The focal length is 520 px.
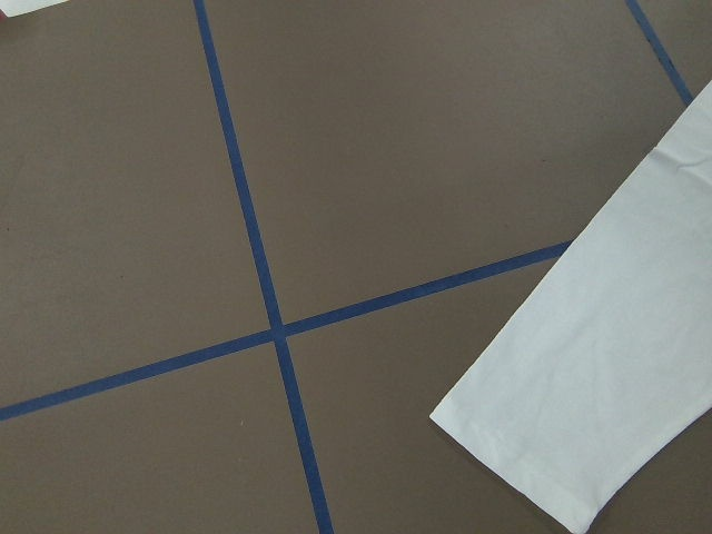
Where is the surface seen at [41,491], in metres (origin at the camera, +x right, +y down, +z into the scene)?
(-0.239, 0.168, 0.390)

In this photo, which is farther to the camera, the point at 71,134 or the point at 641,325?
the point at 71,134

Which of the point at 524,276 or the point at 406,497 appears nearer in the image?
the point at 406,497

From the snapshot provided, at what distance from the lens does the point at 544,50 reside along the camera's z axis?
48.0cm

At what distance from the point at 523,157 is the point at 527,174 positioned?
0.016m

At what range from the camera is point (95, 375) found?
0.414m

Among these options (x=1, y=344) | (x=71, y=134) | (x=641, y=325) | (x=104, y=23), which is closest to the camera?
(x=641, y=325)

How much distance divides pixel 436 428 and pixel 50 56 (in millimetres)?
508

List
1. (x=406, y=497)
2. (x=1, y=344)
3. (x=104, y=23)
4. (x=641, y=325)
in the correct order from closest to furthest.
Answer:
(x=406, y=497) < (x=641, y=325) < (x=1, y=344) < (x=104, y=23)

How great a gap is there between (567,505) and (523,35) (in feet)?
1.335

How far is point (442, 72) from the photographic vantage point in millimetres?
480

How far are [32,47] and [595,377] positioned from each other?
1.981ft

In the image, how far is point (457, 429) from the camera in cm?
38.5

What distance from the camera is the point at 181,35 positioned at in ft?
1.674

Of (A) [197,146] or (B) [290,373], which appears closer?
(B) [290,373]

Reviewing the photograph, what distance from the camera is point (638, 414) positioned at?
1.249ft

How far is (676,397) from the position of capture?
1.255 ft

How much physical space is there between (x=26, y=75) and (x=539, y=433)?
57.0cm

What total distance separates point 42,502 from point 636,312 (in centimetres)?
47.7

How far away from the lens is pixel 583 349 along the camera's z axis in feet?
1.302

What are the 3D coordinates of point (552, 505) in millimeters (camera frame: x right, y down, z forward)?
(139, 167, 366)

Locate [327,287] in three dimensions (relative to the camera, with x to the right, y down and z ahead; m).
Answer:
(-0.024, 0.014, 0.425)

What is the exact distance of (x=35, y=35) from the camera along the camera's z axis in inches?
20.52
